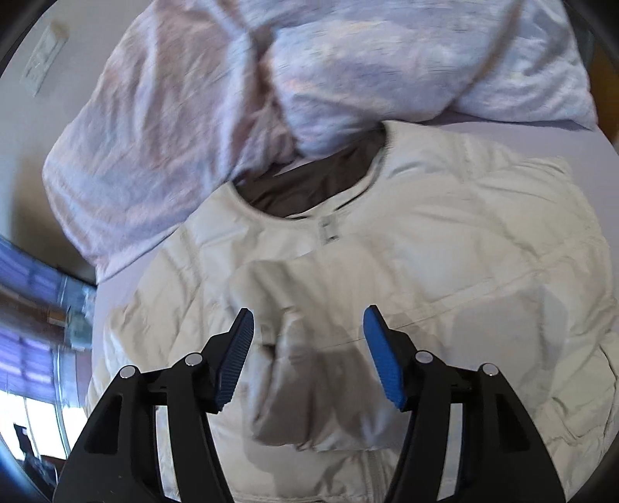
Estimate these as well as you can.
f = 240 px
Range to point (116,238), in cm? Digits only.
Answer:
34.3
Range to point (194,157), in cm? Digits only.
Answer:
26.1
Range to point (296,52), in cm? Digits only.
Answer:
18.7
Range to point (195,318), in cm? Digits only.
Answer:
23.1
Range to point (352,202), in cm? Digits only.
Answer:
22.8
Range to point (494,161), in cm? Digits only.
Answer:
18.0
